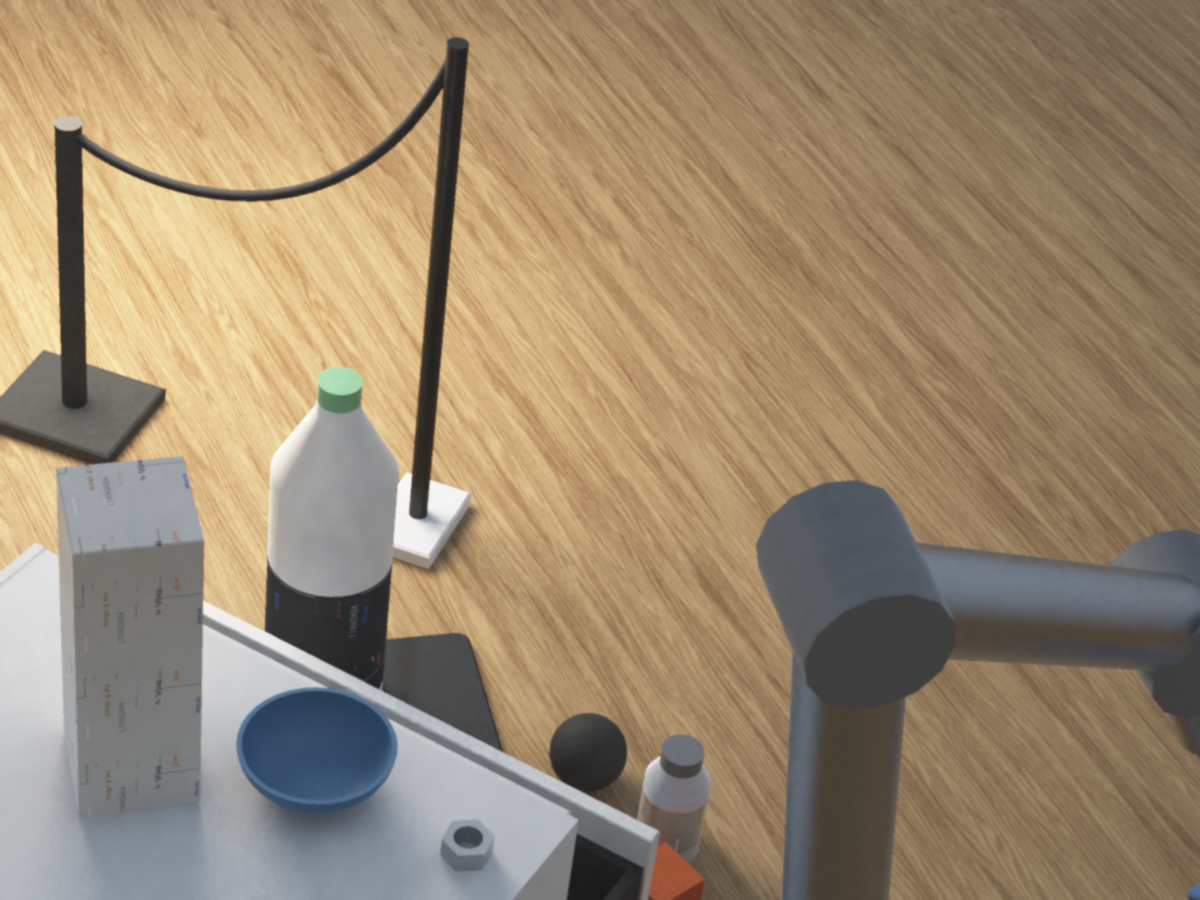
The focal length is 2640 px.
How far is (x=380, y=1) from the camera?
9.023 ft

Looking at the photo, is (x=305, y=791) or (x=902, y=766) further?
(x=902, y=766)

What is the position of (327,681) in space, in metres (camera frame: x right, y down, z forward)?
(-0.184, 0.156, 1.782)

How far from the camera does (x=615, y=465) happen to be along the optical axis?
7.255 feet

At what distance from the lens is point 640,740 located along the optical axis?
196.8 centimetres

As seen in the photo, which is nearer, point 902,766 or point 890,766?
point 890,766

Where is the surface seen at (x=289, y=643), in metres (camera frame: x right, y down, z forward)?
(-0.219, 0.137, 1.864)

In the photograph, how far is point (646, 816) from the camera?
1855 millimetres

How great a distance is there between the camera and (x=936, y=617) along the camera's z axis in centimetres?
116.4

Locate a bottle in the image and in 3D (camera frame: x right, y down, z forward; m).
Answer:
[677,794], at (0.054, 0.239, 1.831)

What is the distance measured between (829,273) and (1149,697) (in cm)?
57.6

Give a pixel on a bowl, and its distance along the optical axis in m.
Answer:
[316, 749], 1.510 m

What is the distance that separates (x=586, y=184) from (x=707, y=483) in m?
0.44

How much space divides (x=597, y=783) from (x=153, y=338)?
2.085 feet

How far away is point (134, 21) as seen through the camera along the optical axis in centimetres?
266.8

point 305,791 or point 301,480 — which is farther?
point 301,480

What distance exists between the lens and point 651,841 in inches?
66.88

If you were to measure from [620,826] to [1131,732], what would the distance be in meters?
0.51

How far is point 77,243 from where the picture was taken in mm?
2066
